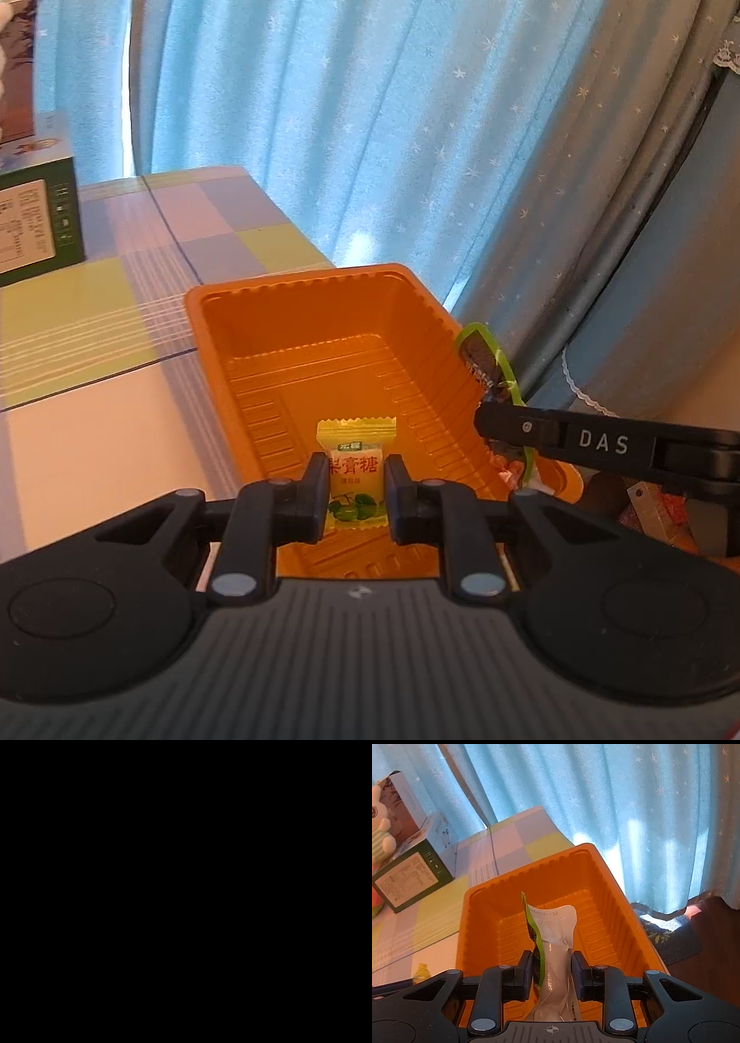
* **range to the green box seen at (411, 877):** 49.4 cm
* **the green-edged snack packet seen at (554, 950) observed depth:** 13.3 cm
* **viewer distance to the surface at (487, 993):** 7.3 cm
